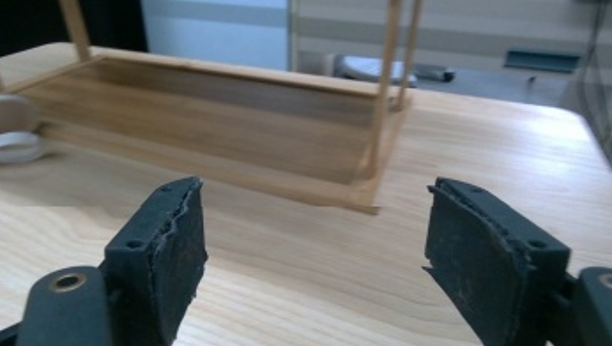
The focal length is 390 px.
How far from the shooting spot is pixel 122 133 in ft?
1.175

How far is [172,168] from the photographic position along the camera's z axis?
314 millimetres

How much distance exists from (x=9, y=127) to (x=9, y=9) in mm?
1032

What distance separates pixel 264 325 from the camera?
0.194m

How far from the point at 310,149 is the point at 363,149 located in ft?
0.154

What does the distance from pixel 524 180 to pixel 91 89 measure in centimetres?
46.7

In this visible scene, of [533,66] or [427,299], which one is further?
[533,66]

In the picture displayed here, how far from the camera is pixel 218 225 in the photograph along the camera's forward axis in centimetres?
25.7

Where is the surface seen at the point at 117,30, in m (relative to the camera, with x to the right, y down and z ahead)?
(-0.729, -0.551, 1.444)

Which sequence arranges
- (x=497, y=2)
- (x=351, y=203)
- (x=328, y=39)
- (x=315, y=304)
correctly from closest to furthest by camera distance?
(x=315, y=304)
(x=351, y=203)
(x=497, y=2)
(x=328, y=39)

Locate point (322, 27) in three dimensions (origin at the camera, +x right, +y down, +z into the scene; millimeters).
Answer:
(63, -568, 1510)

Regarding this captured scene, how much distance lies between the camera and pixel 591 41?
1.237 m

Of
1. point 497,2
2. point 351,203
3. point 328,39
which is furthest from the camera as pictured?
point 328,39

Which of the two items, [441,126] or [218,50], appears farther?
[218,50]

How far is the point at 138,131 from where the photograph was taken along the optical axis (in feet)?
1.185

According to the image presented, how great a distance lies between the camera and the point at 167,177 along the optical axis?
304mm

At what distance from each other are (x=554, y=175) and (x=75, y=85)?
519mm

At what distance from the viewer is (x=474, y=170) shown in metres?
0.323

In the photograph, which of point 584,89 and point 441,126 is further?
point 584,89

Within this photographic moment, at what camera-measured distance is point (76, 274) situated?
2.44 inches

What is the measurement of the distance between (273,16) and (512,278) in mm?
1550

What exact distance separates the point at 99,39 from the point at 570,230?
5.117 ft

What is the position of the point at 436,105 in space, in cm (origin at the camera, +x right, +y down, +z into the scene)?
(14.2, -7.5, 43.2)
